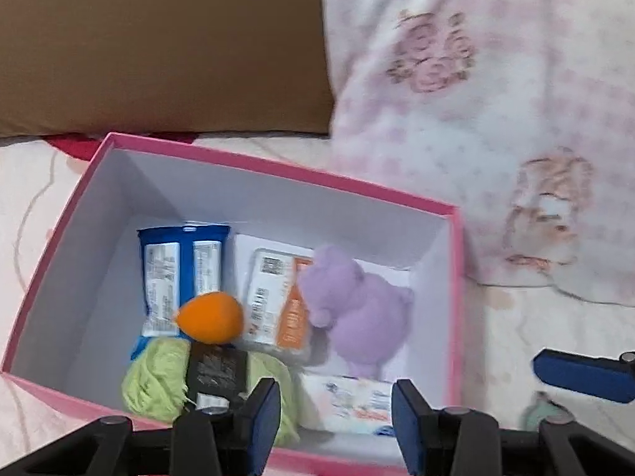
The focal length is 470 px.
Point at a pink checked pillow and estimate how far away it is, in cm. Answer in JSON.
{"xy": [565, 103], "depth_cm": 36.2}
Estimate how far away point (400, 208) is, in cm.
36.3
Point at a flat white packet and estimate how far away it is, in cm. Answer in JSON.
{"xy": [353, 405], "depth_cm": 35.0}
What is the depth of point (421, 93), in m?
0.364
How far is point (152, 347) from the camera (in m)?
0.294
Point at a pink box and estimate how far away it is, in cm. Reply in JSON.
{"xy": [53, 246], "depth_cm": 27.9}
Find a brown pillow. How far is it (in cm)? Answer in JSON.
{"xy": [78, 34], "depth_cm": 35.0}
